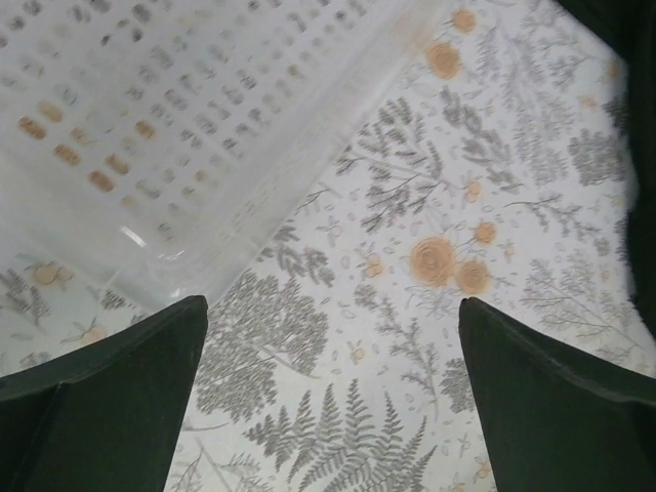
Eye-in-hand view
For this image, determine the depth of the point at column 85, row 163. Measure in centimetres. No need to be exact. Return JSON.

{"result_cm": 27}

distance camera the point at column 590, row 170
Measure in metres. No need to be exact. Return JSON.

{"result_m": 0.40}

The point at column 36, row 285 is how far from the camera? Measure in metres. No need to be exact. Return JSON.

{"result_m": 0.27}

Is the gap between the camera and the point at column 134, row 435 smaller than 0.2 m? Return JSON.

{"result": true}

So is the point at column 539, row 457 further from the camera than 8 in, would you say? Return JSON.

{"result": false}

